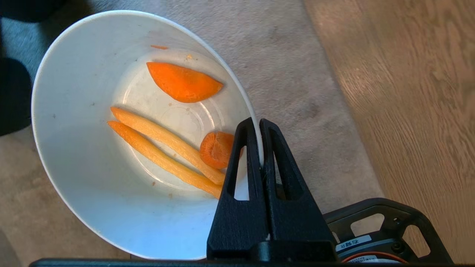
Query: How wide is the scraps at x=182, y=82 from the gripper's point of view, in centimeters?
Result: 2.0 centimeters
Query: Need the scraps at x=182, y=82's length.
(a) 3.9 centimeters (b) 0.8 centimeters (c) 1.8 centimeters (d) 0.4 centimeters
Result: a
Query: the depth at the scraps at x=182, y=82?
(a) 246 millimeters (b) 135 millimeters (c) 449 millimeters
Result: b
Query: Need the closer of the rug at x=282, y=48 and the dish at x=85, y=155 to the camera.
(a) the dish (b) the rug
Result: a
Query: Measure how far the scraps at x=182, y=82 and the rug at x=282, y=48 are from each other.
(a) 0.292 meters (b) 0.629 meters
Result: b
